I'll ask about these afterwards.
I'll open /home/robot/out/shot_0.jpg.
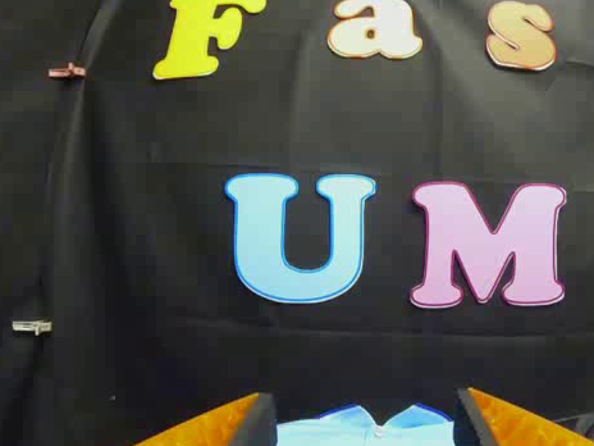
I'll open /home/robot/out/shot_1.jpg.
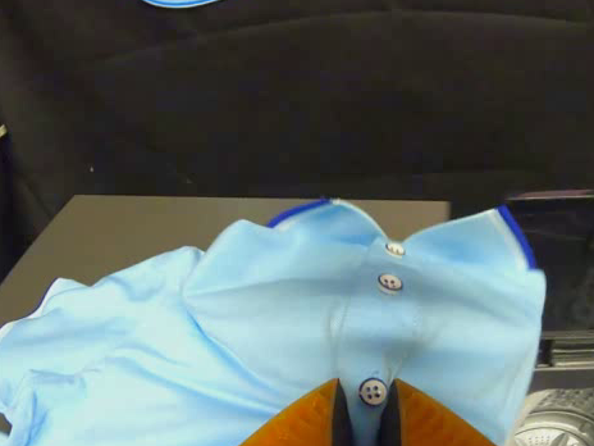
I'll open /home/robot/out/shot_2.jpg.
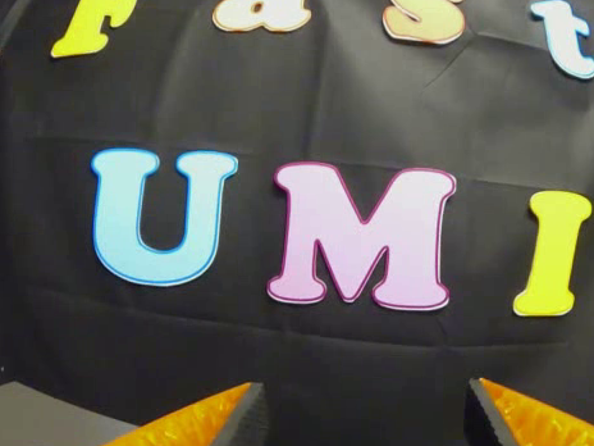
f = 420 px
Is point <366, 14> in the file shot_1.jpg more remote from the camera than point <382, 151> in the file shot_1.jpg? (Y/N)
N
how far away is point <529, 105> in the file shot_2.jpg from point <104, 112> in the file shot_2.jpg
95.9 centimeters
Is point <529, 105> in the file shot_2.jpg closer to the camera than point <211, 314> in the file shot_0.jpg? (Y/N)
Y
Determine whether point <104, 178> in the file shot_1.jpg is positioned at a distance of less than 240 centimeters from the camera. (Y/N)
Y
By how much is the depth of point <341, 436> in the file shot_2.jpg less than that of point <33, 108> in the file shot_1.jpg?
12.4 centimeters
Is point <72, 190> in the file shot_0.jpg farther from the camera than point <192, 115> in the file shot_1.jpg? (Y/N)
Y
